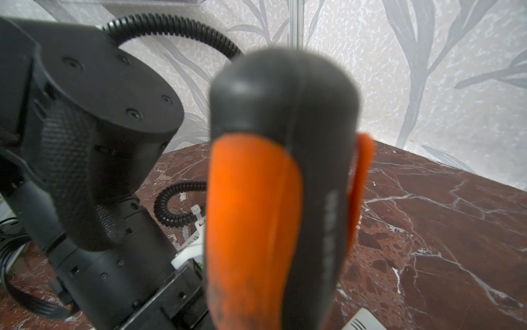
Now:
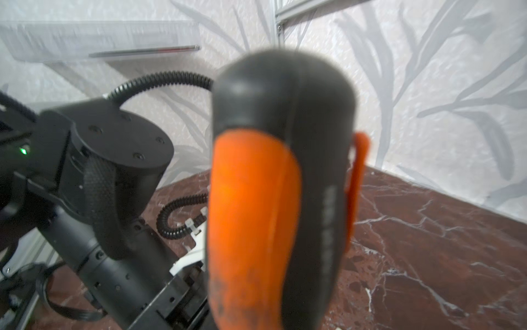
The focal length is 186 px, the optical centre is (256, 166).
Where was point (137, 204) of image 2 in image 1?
moved
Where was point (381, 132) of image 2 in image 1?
[408, 107]
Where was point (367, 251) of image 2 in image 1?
[392, 228]
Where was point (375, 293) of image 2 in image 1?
[404, 274]
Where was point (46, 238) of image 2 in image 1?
moved
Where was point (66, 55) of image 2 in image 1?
out of view
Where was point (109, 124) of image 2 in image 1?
moved
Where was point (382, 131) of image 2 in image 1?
[409, 106]
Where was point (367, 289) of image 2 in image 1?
[394, 269]
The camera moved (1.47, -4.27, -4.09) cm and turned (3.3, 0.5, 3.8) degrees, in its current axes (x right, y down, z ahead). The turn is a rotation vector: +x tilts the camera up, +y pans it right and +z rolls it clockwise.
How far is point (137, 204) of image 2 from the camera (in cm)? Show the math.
Match in image 1: it moved, so can't triangulate
Estimated depth ≈ 13.1 cm
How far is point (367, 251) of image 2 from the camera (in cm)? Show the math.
Match in image 1: (392, 228)
Lens distortion: small, but non-square pixels can throw off triangulation
Estimated depth ≈ 29.0 cm
